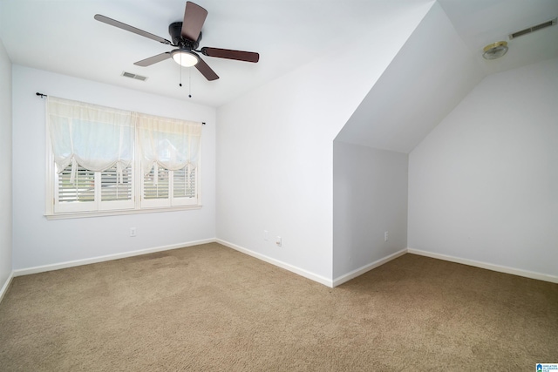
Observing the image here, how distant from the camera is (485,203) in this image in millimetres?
3432

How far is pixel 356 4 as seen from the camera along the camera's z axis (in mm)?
2043

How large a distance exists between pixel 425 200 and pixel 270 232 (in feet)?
8.62

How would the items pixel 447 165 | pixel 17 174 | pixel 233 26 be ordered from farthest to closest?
pixel 447 165, pixel 17 174, pixel 233 26

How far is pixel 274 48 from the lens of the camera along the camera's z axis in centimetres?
267

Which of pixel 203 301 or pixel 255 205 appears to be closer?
pixel 203 301

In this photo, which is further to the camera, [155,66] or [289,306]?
[155,66]

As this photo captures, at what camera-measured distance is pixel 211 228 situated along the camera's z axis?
479cm

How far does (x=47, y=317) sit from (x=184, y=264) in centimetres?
153

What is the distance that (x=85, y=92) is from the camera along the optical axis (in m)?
3.49

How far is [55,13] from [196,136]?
2.47 metres

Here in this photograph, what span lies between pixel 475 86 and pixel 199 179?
4677 millimetres

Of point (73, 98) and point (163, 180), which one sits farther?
point (163, 180)

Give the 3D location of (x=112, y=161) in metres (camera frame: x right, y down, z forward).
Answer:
(-2.51, -0.37, 3.64)

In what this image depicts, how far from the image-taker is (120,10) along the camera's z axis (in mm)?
2111

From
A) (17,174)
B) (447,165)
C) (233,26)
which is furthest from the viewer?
(447,165)

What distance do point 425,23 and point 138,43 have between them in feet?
9.32

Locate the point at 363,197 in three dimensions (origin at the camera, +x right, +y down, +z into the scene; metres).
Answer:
(1.11, 0.15, 3.19)

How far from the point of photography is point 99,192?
3.59 m

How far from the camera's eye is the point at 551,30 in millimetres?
2350

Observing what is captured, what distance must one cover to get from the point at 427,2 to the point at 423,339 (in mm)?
2710

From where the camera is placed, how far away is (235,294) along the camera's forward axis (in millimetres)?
2574

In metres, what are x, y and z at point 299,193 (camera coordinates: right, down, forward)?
(0.27, 0.10, 3.15)
